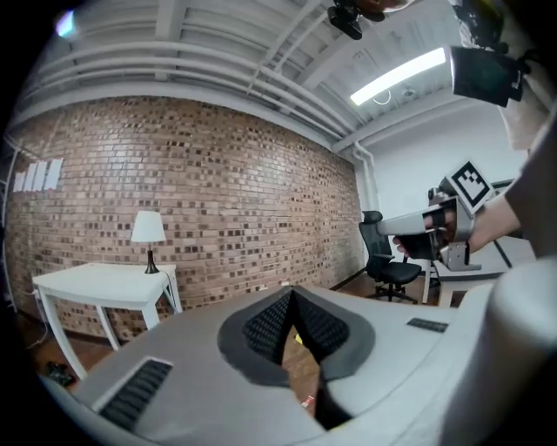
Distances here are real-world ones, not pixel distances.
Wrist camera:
Operator: how far is it pixel (259, 258) to pixel (352, 293)
Robot: About 4.8 feet.
Operator: Where in the image can you see a brick wall? If something is missing from the image, reply NOT_FOUND.
Robot: (291, 259)
Operator: How far off is pixel (242, 235) from whoever took this picture?
Robot: About 3.7 feet.
